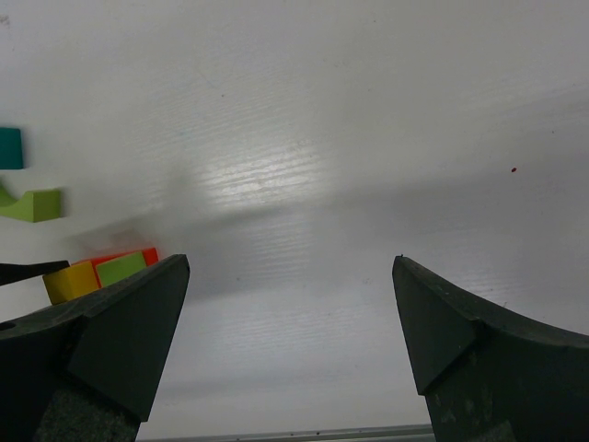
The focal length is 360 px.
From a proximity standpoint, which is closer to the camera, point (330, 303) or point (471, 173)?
point (471, 173)

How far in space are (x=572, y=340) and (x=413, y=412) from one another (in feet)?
0.80

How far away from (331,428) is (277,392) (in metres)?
0.05

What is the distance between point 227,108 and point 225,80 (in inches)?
0.78

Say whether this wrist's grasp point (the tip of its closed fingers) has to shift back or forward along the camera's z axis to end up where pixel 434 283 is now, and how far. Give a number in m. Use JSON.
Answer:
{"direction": "back", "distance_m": 0.039}

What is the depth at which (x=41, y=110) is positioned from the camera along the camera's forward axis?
0.30 metres

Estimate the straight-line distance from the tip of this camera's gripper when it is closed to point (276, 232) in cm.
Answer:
12.4

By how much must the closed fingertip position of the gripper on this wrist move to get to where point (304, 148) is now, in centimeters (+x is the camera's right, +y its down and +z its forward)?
(0.7, -6.9, 10.9)

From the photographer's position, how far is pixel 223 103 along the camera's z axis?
26.5 cm

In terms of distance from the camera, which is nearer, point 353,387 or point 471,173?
point 471,173

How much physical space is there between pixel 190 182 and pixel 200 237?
43 mm

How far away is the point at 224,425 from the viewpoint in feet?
1.02

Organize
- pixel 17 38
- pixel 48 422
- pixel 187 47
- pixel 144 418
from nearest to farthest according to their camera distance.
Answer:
1. pixel 48 422
2. pixel 144 418
3. pixel 187 47
4. pixel 17 38

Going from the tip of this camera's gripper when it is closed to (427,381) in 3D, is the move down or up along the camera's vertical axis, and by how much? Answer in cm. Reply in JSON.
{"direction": "down", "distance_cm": 3.0}

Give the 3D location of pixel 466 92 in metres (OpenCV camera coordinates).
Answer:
(0.105, -0.081, 0.231)

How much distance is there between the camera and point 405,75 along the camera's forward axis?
0.24 m

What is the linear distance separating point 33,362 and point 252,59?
9.32 inches

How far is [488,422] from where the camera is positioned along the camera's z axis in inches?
2.95

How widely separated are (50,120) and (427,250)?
0.32 metres

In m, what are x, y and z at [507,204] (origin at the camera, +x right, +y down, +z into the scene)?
(0.135, -0.009, 0.236)

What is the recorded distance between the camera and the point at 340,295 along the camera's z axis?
0.885 feet

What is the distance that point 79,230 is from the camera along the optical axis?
1.016 ft

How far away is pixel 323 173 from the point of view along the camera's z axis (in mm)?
258

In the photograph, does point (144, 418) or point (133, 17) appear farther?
point (133, 17)

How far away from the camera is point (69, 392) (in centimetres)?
7.6

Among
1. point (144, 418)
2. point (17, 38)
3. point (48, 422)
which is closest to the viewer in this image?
point (48, 422)

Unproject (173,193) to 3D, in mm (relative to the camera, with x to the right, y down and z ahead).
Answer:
(-102, -19, 285)
